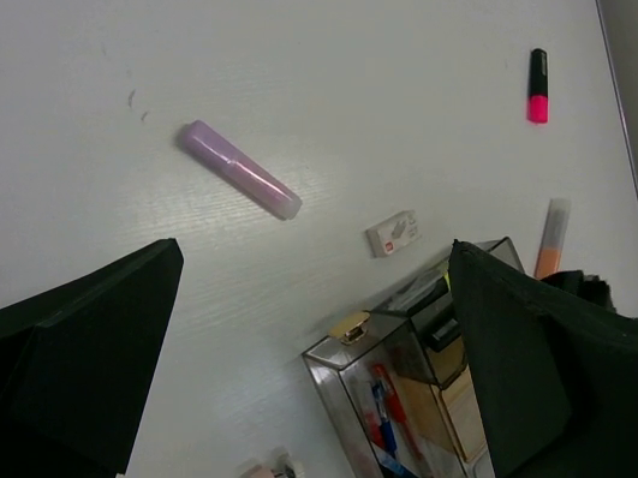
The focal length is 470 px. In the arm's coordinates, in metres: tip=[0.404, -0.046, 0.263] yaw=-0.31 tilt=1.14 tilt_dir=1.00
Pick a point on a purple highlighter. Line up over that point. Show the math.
Purple highlighter: pixel (219, 155)
Going straight down, the gripper lands at: (156, 274)
Error right in the picture ~ 0.039 m
Error up in the picture ~ 0.097 m
Picture right, in the arm's axes = (cos(yaw), sin(yaw)) = (cos(-0.31), sin(-0.31)) = (0.952, -0.305)
Picture up, in the arm's axes = (-sin(yaw), cos(yaw)) = (0.305, 0.952)
Move = error right * picture right + error up * picture up = 0.039 * (0.952, -0.305) + 0.097 * (0.305, 0.952) = (0.067, 0.080) m
New position = tip + move = (0.404, -0.046) + (0.067, 0.080) = (0.471, 0.034) m
Distance to move = sqrt(0.067**2 + 0.080**2) = 0.104 m
Lined up already (within 0.02 m)? 0.104 >= 0.02, so no
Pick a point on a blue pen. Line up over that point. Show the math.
Blue pen: pixel (379, 393)
Going straight down, the gripper lands at: (156, 274)
Error right in the picture ~ 0.214 m
Error up in the picture ~ -0.110 m
Picture right, in the arm's axes = (cos(yaw), sin(yaw)) = (cos(-0.31), sin(-0.31)) = (0.952, -0.305)
Picture up, in the arm's axes = (-sin(yaw), cos(yaw)) = (0.305, 0.952)
Move = error right * picture right + error up * picture up = 0.214 * (0.952, -0.305) + (-0.110) * (0.305, 0.952) = (0.170, -0.170) m
New position = tip + move = (0.404, -0.046) + (0.170, -0.170) = (0.574, -0.216) m
Distance to move = sqrt(0.170**2 + (-0.170)**2) = 0.240 m
Lined up already (within 0.02 m)? 0.240 >= 0.02, so no
